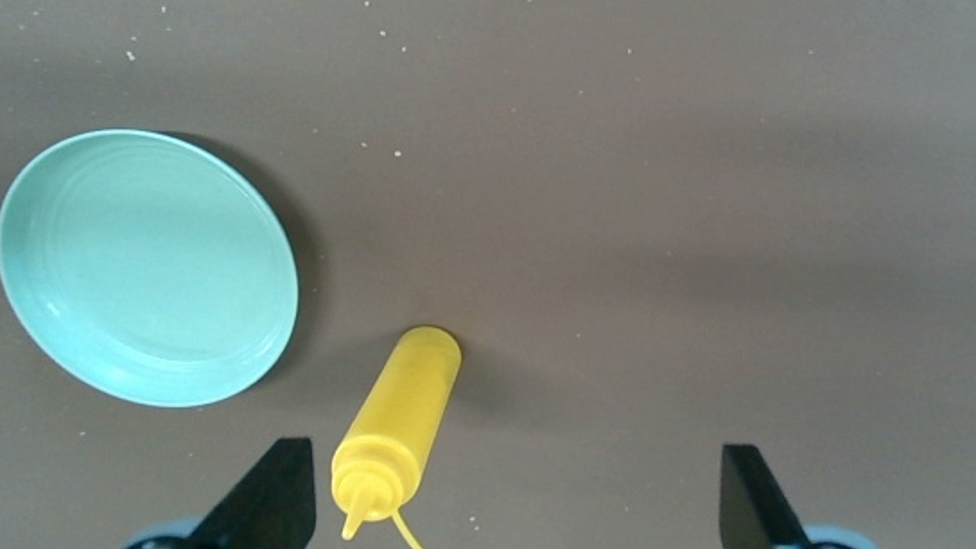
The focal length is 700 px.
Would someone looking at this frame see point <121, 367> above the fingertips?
Yes.
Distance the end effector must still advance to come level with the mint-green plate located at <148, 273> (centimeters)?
Close to 31.8 cm.
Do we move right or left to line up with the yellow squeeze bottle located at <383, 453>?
Left.
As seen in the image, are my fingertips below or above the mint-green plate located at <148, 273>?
The fingertips appear below the mint-green plate located at <148, 273> in the image.
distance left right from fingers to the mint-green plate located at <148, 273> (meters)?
Maybe 0.280 m to the left.
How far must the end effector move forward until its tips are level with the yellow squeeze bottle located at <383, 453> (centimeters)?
19.2 cm from the fingertips.
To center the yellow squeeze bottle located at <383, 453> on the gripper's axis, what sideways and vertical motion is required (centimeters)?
Move the gripper 8.6 cm to the left and 9.3 cm down.
